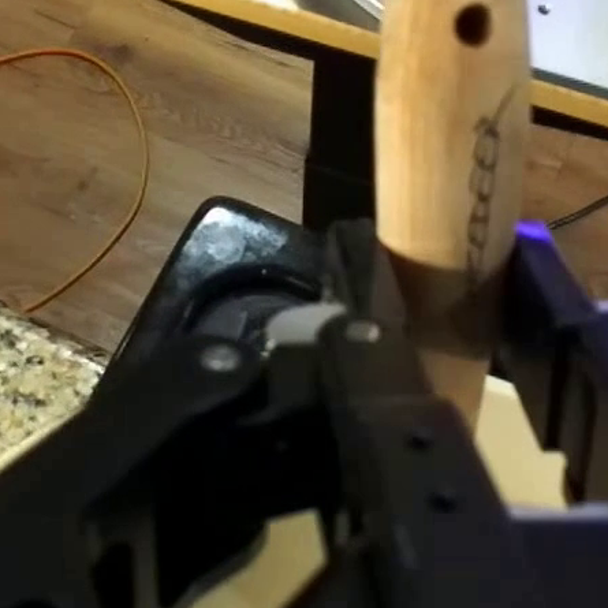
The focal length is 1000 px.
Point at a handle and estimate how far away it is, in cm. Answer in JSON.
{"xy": [451, 68], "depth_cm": 14.0}
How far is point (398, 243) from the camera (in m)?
0.155
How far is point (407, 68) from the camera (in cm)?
14.4
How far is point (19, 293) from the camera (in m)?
1.361
